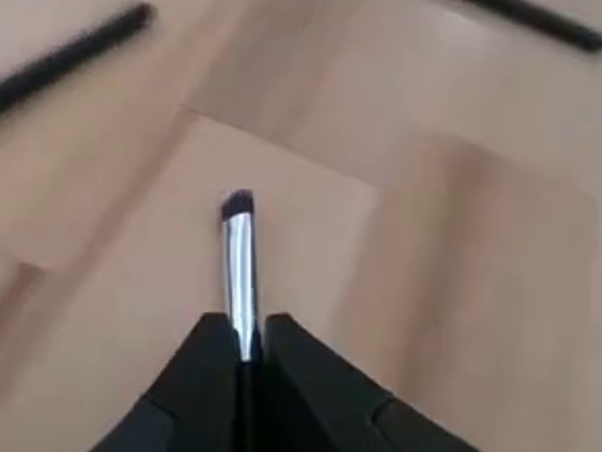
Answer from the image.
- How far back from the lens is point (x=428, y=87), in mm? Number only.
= 154
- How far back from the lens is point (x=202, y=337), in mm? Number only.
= 94
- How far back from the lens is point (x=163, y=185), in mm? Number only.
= 118
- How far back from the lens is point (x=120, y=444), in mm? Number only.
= 63
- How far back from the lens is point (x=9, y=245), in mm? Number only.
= 103
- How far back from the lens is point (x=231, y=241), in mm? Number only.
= 114
